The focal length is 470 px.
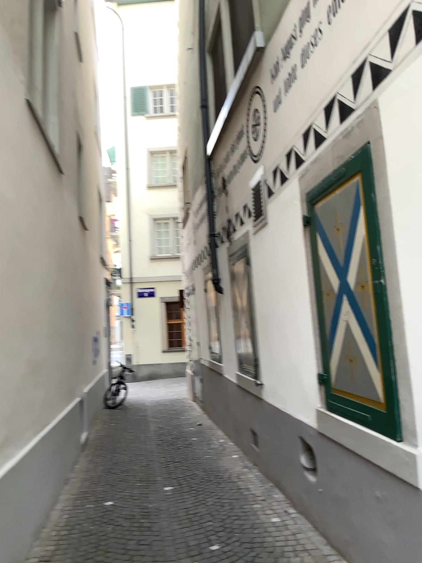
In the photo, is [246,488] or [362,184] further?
[246,488]

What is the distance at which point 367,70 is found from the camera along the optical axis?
7.72ft

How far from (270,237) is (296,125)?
3.60ft

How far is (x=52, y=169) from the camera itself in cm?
497

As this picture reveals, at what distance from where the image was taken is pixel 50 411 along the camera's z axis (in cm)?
446

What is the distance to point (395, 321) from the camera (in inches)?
88.2

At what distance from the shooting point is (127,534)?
3664 millimetres

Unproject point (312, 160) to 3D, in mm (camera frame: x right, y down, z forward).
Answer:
(676, -805, 3166)

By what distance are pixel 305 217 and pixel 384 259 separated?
3.44ft

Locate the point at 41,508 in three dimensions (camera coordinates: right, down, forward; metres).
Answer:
(-1.39, 1.86, 3.83)

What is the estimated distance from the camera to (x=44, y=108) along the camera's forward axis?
4.61 m

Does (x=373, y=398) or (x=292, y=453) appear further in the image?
(x=292, y=453)

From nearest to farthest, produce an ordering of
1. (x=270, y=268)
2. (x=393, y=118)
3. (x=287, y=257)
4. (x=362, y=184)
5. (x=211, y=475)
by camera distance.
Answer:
(x=393, y=118) < (x=362, y=184) < (x=287, y=257) < (x=270, y=268) < (x=211, y=475)

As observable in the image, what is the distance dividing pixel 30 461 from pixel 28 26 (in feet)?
12.1

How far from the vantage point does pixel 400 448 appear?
2.23 metres

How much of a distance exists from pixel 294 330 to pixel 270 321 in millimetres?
646

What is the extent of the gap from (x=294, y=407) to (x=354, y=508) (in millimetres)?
1113

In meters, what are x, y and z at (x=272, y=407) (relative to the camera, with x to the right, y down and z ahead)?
(0.58, 1.21, 4.48)

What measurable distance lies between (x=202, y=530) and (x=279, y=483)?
953 millimetres

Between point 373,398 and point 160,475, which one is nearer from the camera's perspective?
point 373,398

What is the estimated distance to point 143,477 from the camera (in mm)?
4926

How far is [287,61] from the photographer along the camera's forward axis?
354 cm

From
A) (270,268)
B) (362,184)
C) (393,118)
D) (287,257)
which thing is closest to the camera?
(393,118)
